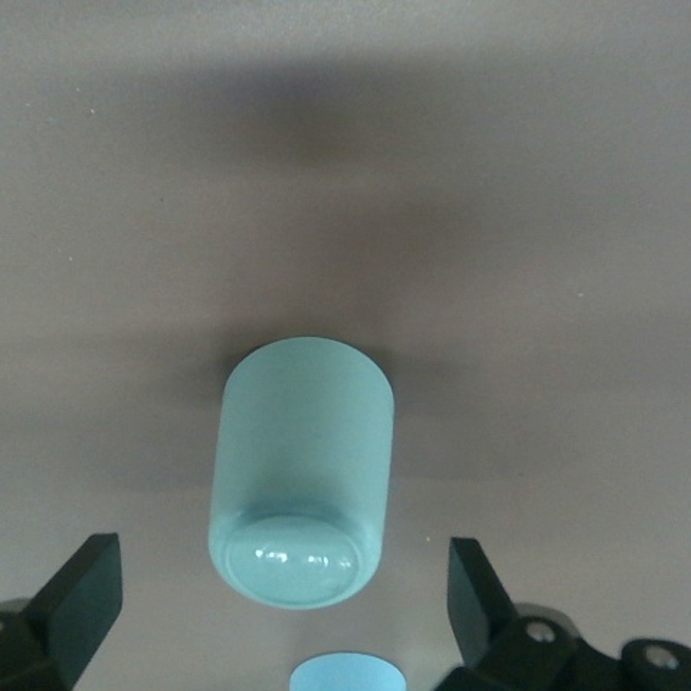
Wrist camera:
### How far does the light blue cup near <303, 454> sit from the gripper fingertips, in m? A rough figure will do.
0.03 m in a straight line.

